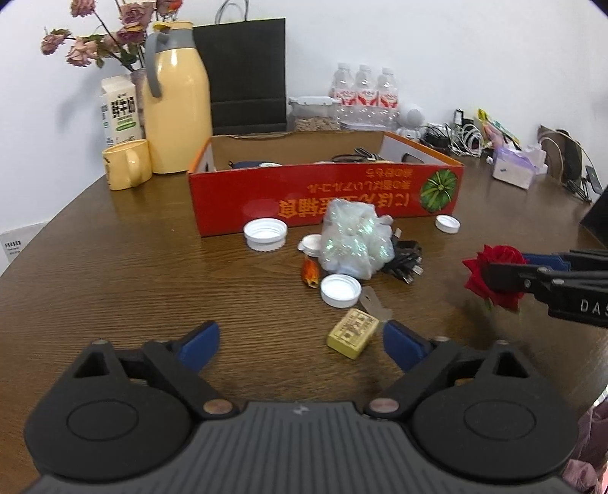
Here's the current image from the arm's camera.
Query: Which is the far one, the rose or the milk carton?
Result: The milk carton
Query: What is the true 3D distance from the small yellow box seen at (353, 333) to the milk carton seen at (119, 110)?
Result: 63.3 centimetres
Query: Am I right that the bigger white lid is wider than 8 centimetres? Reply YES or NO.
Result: NO
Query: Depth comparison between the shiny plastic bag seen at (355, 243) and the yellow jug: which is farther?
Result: The yellow jug
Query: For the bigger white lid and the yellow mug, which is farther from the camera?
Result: The yellow mug
